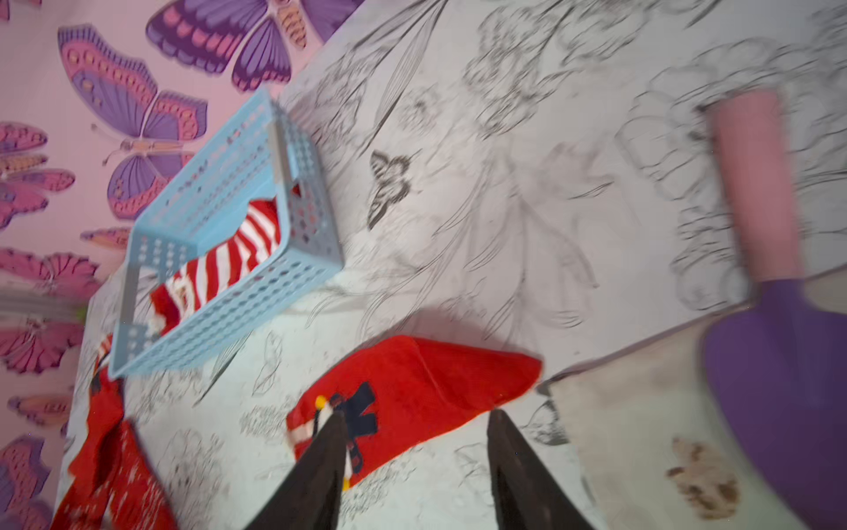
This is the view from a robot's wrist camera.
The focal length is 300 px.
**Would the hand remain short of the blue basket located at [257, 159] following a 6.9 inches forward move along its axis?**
yes

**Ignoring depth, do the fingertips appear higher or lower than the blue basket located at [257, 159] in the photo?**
lower

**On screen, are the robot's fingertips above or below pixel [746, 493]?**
above

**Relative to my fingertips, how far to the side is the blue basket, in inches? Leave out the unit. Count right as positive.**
-8.4

